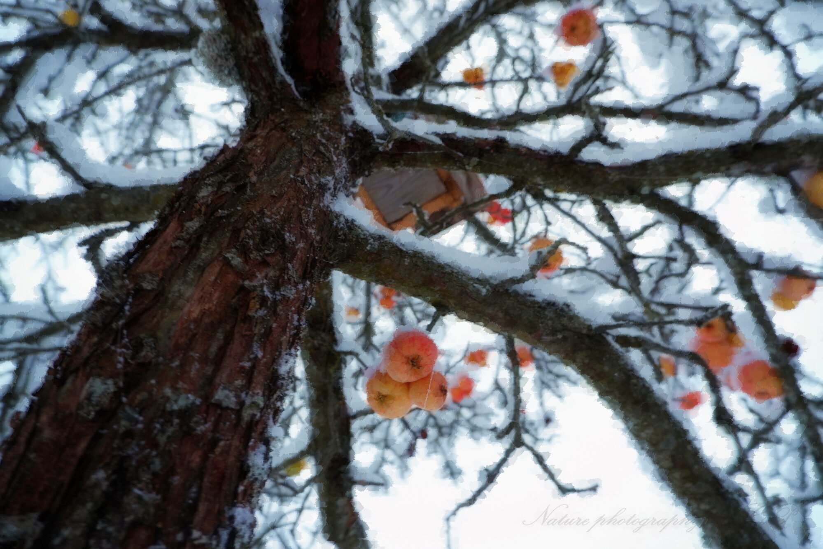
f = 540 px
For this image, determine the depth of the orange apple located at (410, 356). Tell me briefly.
Roughly 0.553 m.

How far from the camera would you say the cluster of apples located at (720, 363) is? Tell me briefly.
Approximately 0.745 m.

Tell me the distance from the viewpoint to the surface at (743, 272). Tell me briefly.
That's 0.527 m.

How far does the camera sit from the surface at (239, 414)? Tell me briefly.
0.320 m.

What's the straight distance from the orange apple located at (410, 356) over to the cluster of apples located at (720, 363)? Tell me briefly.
Around 0.468 m, point to point.

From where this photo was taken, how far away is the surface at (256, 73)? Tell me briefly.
That's 0.489 m.

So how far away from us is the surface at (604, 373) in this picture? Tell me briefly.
The depth is 0.488 m.

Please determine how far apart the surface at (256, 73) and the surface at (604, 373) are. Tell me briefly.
I get 0.413 m.

